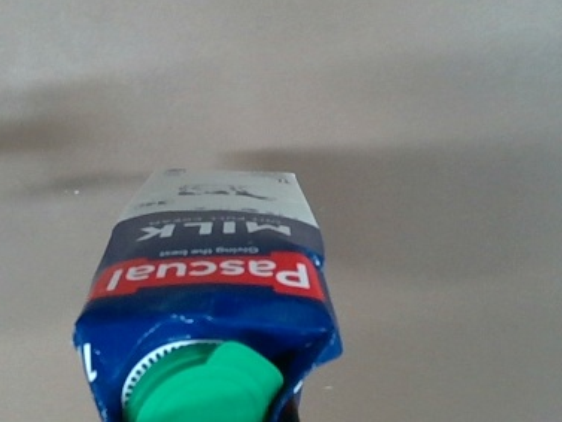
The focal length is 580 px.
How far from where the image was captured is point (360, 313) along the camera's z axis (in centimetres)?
42.3

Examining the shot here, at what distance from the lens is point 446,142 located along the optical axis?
401 mm

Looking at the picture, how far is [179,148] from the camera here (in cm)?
39.3

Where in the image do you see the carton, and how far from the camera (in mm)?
[209, 275], 136 mm

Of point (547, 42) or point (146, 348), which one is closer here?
point (146, 348)

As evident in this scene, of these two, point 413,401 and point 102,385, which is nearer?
point 102,385

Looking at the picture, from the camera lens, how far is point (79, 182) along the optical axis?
1.293 ft

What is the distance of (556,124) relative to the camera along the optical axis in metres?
0.402

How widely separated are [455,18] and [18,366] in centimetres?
39.5

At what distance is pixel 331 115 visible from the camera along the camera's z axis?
1.290 ft

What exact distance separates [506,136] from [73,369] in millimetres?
352

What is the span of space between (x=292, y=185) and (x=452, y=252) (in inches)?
9.14

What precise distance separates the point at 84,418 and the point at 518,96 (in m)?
0.390

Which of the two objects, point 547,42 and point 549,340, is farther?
point 549,340

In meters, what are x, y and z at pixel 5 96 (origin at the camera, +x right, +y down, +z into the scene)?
(-0.187, -0.078, 0.380)

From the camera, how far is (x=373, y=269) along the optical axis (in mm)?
417

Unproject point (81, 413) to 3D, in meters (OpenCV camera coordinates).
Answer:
(-0.153, 0.155, 0.430)

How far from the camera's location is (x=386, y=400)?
43.9 cm
